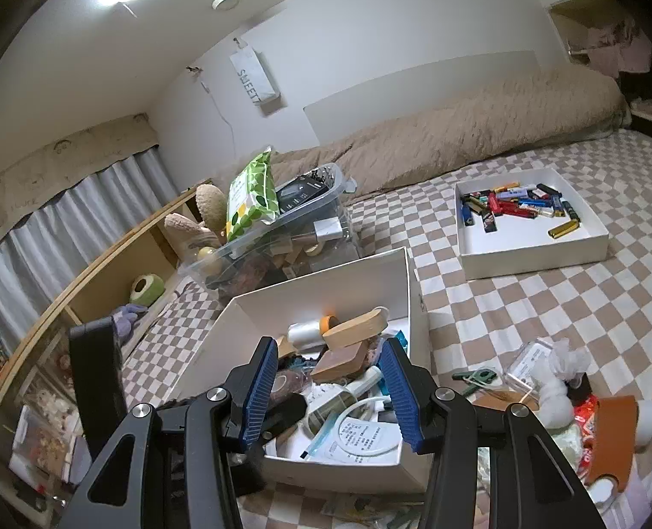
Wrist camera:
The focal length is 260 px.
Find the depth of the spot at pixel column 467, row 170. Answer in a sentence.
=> From where the picture was taken, the spot at pixel column 467, row 170 is about 719 millimetres away.
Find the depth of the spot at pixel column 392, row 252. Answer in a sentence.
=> From where the picture was taken, the spot at pixel column 392, row 252 is about 330 millimetres away.
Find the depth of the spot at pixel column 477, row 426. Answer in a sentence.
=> From where the picture was taken, the spot at pixel column 477, row 426 is about 59 millimetres away.
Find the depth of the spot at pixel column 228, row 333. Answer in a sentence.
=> From where the picture was taken, the spot at pixel column 228, row 333 is about 412 millimetres away.
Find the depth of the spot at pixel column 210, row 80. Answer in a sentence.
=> From where the picture was taken, the spot at pixel column 210, row 80 is about 997 millimetres away.
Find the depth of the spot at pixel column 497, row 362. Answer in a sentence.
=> From where the picture was taken, the spot at pixel column 497, row 362 is about 242 millimetres away.
